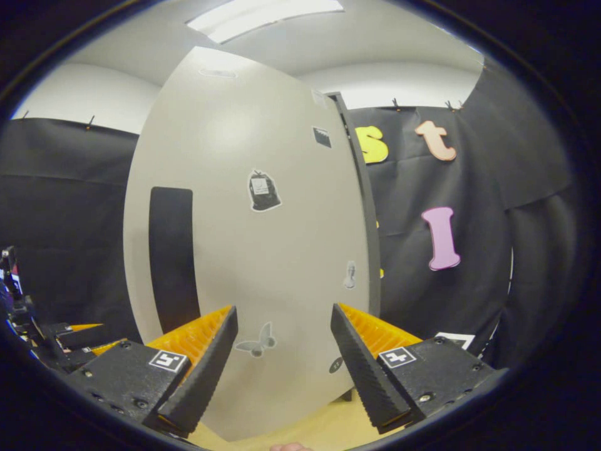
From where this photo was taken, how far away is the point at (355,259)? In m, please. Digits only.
0.318
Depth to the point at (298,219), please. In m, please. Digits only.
0.247
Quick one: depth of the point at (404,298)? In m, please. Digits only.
0.682
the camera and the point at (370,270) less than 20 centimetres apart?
Nope
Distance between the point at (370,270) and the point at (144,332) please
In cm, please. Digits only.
34.7
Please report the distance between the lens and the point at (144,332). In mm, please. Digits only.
104
